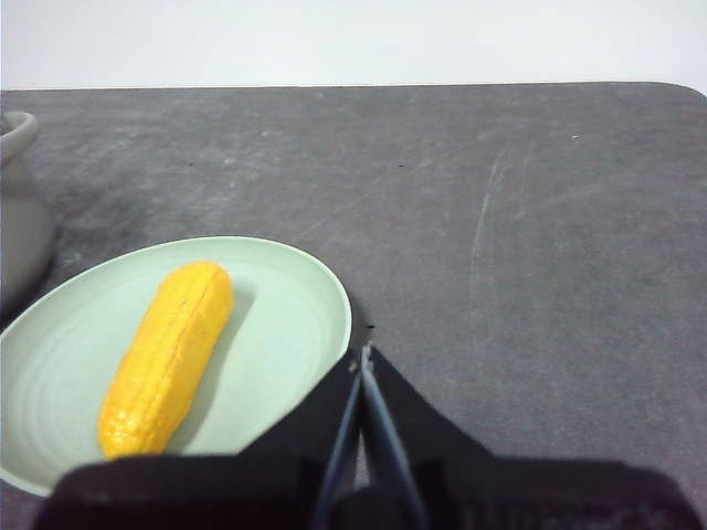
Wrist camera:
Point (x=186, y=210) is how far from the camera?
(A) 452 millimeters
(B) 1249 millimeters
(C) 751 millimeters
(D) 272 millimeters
(A)
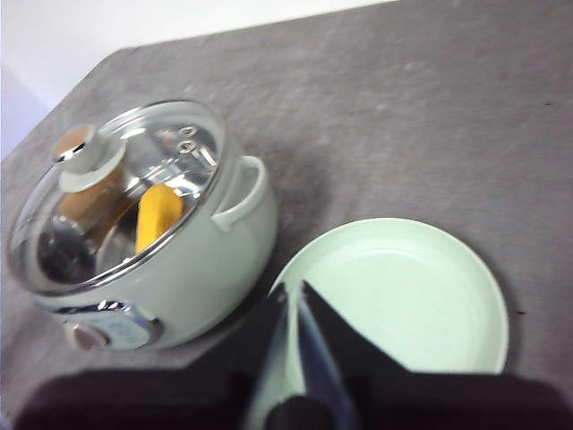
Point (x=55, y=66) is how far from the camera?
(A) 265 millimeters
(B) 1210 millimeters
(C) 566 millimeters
(B)
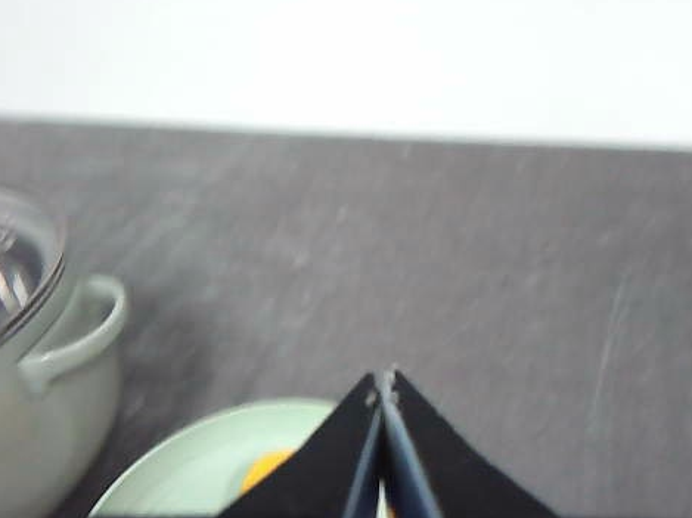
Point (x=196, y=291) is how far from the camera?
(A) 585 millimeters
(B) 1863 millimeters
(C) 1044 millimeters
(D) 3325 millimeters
(A)
